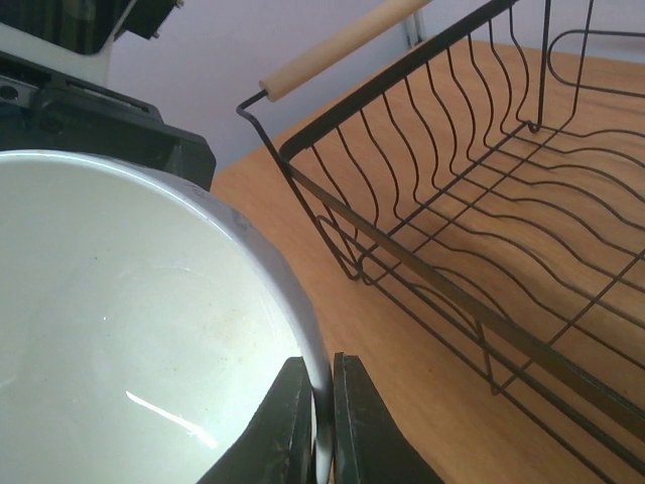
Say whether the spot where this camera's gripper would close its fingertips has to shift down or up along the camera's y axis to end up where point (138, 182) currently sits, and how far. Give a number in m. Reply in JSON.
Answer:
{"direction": "up", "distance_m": 0.045}

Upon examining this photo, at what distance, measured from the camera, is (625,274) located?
0.993ft

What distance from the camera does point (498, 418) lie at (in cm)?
26.9

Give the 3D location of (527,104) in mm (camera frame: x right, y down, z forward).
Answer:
(256, -166, 483)

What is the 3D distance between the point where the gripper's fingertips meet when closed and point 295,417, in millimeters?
32

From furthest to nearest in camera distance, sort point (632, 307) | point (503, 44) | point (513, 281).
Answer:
point (503, 44)
point (513, 281)
point (632, 307)

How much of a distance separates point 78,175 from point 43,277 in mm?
45

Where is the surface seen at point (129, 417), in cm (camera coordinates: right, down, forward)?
(-6.3, 5.9, 12.9)

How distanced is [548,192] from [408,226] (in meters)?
0.138

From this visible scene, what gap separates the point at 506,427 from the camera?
26.4 cm

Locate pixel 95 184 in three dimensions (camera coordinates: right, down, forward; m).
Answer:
(-0.056, -0.014, 0.098)

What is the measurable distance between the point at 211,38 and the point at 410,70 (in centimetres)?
38.0

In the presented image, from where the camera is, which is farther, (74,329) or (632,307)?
(632,307)

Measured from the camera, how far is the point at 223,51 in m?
0.609

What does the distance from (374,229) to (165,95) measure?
0.515 meters

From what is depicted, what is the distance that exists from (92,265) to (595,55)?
62.7 cm

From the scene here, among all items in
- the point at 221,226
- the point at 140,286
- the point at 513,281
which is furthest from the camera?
the point at 513,281

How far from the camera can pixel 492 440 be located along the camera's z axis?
262mm

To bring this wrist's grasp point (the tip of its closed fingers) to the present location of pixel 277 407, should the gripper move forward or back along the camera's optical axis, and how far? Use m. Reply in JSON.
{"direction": "back", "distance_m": 0.029}

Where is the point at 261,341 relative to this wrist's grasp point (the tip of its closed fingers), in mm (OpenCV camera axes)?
(-17, -4, 19)

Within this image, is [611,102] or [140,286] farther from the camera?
[611,102]

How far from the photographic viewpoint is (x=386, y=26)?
31.4 cm

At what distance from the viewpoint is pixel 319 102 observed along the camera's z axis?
720mm

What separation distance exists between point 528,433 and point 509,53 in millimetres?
538

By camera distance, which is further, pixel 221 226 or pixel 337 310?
pixel 337 310

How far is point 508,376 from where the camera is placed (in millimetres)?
285

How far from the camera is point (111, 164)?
80 mm
